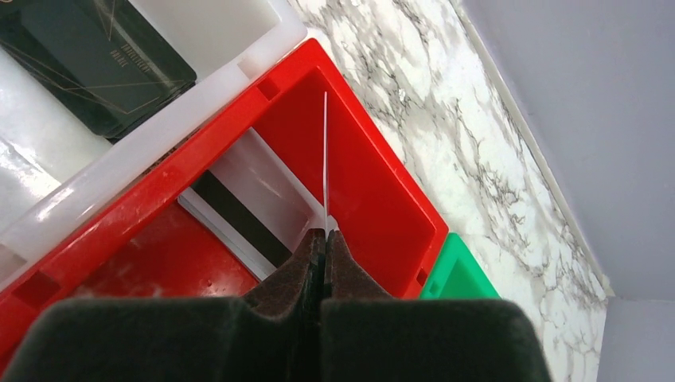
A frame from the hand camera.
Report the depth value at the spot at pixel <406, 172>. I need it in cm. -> Roughly 17.0 cm.
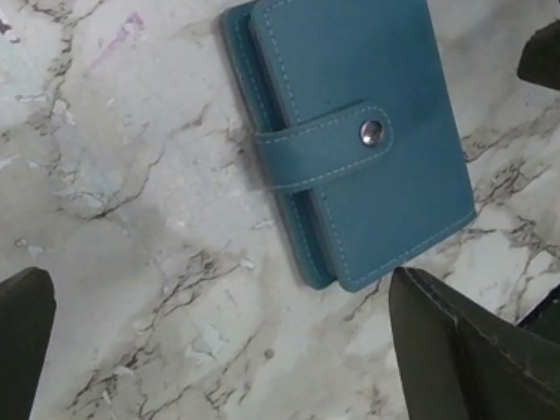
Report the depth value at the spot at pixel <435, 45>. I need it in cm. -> Roughly 23.9 cm.
